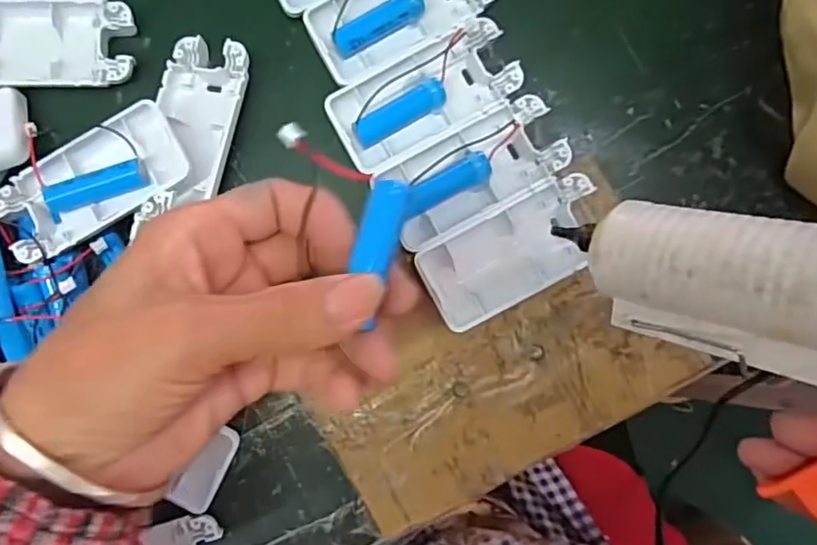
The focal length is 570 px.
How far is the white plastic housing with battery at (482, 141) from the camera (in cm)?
28.7
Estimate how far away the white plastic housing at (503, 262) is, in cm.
28.6
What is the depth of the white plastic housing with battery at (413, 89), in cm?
29.1
